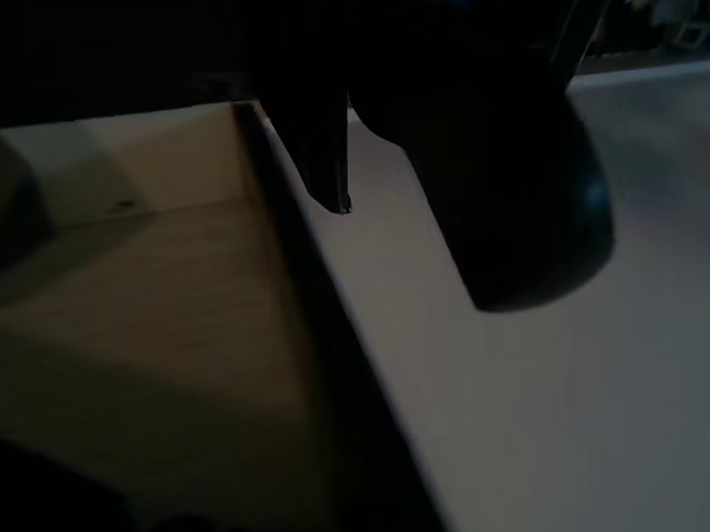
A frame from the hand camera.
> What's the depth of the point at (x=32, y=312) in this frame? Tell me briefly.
The point at (x=32, y=312) has a depth from the camera of 81.6 cm.
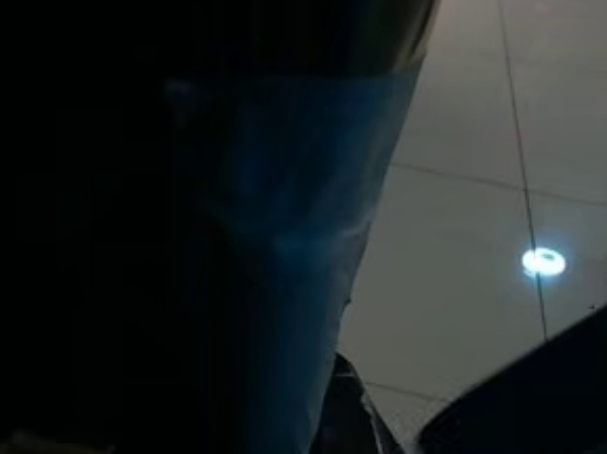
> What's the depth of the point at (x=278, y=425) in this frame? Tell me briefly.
The point at (x=278, y=425) has a depth from the camera of 6.9 cm.
